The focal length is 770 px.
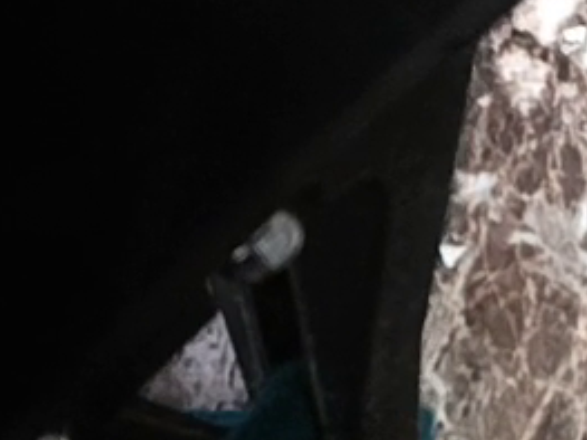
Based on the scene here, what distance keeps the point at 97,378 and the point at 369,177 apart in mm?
25

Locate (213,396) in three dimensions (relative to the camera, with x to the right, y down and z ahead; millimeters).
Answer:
(-13, 29, 125)

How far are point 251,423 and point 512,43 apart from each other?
75mm

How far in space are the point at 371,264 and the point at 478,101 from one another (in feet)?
0.214

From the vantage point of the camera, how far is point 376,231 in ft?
0.205

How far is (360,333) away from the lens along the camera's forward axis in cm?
7.2

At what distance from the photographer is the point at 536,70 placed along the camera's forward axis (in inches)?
4.70

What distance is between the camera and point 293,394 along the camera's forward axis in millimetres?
90

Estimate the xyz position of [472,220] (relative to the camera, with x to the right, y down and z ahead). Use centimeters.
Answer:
(2.8, 0.0, 11.8)

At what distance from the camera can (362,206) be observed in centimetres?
5.9

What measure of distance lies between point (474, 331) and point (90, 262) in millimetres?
85

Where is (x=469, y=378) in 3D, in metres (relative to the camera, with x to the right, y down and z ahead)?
(0.027, 0.024, 0.112)

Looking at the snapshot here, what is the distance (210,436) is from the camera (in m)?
0.093

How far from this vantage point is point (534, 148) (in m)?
0.117

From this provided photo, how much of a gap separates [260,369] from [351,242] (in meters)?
0.037

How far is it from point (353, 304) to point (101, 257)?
0.034 m

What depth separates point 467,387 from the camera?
0.112 meters

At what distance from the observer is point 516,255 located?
114mm
